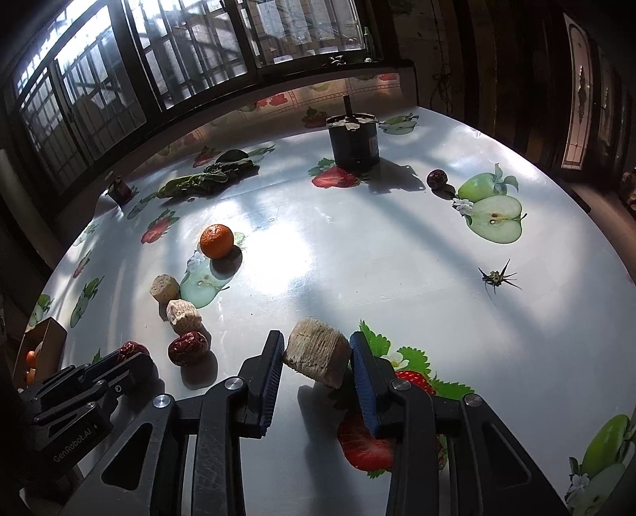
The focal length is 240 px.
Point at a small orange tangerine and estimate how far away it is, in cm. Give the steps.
Location: (217, 239)
Endpoints: (208, 257), (224, 225)
Size in the image = √((224 - 208)² + (257 - 225)²) = 36 px
Actual size ≈ 3.2 cm
Depth = focal length × actual size / size in the image = 240 × 3.2 / 36 = 21.3 cm
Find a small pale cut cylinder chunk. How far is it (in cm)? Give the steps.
Location: (318, 351)
Endpoints: (289, 337), (347, 364)
Size in the image = √((347 - 289)² + (364 - 337)²) = 64 px
Actual size ≈ 3.1 cm
Depth = focal length × actual size / size in the image = 240 × 3.1 / 64 = 11.6 cm
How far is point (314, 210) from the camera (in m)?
0.230
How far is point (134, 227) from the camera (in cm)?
34.2
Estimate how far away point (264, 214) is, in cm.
24.6
